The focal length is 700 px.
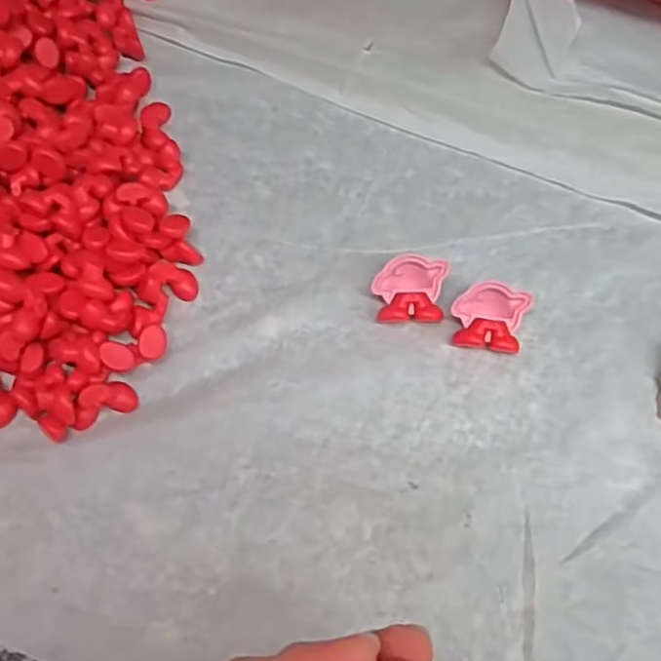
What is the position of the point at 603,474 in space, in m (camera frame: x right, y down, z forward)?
(0.127, 0.067, 0.323)

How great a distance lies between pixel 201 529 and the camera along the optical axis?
311mm

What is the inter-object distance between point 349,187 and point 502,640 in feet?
0.77

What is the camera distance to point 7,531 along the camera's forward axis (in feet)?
1.01

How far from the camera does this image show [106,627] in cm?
29.4

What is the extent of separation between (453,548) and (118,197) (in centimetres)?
22.9

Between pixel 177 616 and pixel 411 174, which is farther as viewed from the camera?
pixel 411 174

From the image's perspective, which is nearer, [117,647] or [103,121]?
[117,647]

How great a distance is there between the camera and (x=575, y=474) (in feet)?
1.05

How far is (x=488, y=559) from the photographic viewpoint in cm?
30.9

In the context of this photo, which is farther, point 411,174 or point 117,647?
point 411,174

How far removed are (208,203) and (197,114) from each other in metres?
0.06

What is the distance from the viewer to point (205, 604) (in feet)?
0.98

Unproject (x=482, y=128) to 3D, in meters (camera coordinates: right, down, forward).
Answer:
(0.084, -0.112, 0.385)

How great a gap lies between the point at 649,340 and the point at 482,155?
0.13 m

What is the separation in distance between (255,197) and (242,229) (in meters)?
0.02

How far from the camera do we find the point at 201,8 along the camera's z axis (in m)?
0.41

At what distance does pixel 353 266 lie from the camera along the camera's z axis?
1.184ft

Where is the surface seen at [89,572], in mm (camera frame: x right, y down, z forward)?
(-104, 105, 302)

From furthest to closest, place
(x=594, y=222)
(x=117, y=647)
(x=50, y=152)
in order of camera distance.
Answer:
(x=594, y=222), (x=50, y=152), (x=117, y=647)

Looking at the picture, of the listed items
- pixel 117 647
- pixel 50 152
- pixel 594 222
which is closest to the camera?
pixel 117 647

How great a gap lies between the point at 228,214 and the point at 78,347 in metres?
0.11

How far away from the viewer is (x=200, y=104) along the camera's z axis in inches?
15.73
